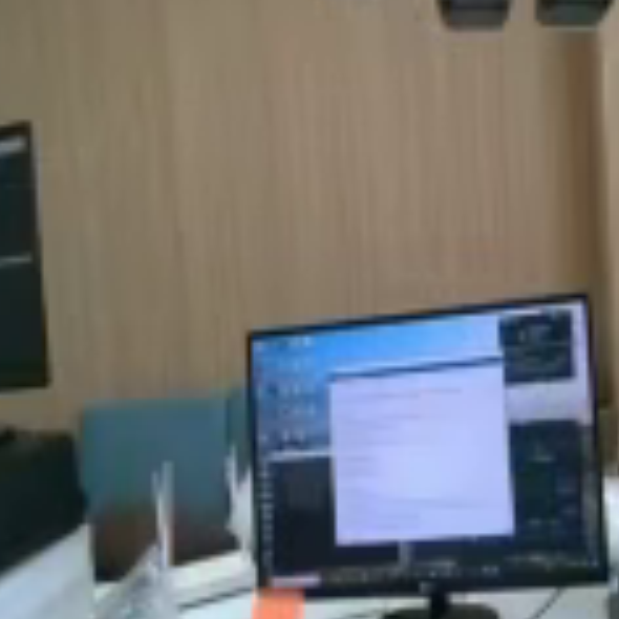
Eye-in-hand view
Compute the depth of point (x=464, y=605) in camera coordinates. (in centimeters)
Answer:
117.1
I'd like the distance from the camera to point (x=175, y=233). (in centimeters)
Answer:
297.1
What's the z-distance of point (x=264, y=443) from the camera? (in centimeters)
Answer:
116.6
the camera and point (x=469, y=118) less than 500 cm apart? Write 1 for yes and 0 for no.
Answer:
1
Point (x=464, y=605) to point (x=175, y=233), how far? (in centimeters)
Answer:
204.8
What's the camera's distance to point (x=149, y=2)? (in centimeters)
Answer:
295.4
